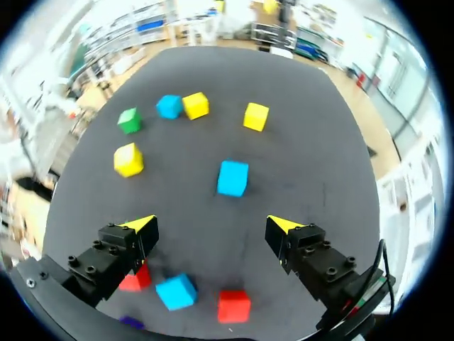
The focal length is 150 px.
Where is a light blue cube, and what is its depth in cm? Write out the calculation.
Position in the image: (233, 177)
Endpoints: (218, 176), (247, 180)
Size in the image = √((247 - 218)² + (180 - 176)²) = 29 px
True size ≈ 3.1 cm
Distance from the camera = focal length × true size / size in the image = 150 × 3.1 / 29 = 16.0 cm
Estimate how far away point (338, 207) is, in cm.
16.9
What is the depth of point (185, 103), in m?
0.230
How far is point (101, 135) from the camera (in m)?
0.237
